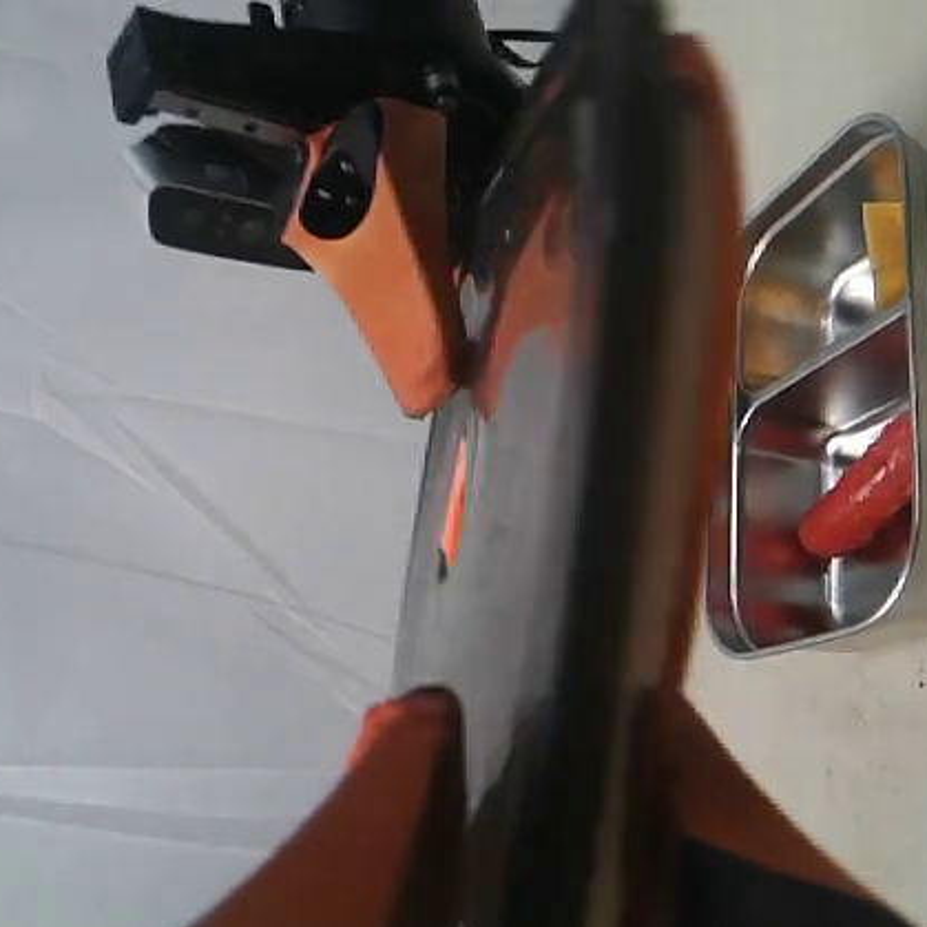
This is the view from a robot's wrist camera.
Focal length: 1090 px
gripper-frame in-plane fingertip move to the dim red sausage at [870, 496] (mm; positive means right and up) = [+145, -100]
